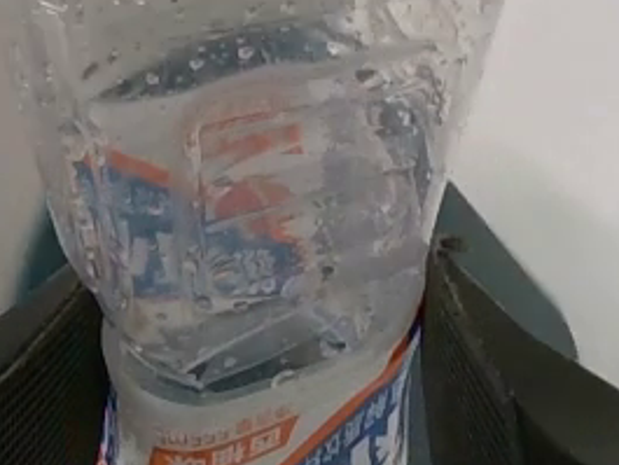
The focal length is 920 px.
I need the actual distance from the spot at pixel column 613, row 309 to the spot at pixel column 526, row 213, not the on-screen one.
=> approx. 91 millimetres
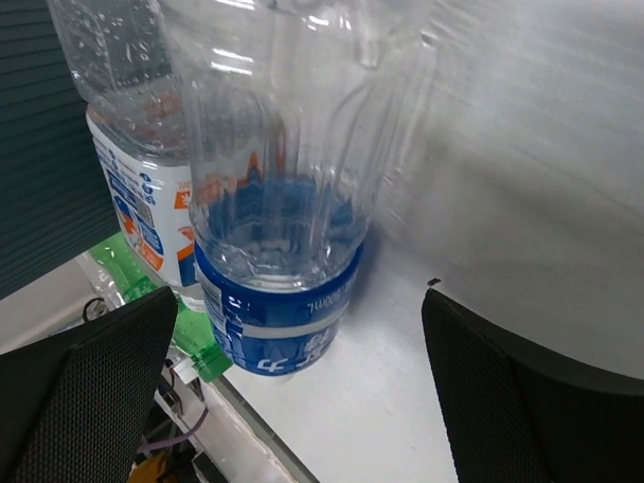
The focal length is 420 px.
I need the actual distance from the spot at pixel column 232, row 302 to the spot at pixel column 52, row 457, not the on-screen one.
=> approx. 73 millimetres
